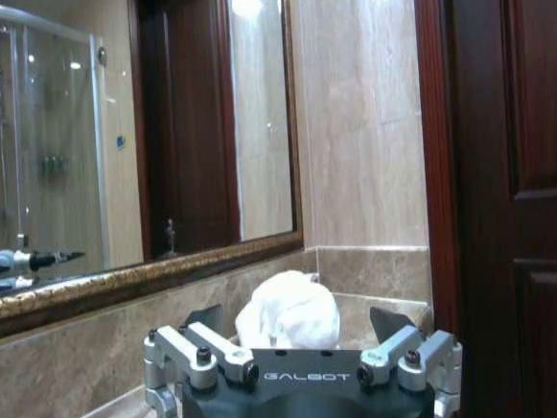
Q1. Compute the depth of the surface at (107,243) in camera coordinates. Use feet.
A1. around 6.6 feet

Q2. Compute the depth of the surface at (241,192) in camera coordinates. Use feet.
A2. around 4.5 feet

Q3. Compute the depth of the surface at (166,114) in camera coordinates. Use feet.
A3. around 5.9 feet

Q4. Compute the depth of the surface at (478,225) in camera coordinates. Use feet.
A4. around 2.9 feet

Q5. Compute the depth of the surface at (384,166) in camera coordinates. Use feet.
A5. around 3.3 feet

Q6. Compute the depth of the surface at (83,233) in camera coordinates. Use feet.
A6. around 6.9 feet

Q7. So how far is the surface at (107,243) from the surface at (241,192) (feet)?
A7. around 3.8 feet

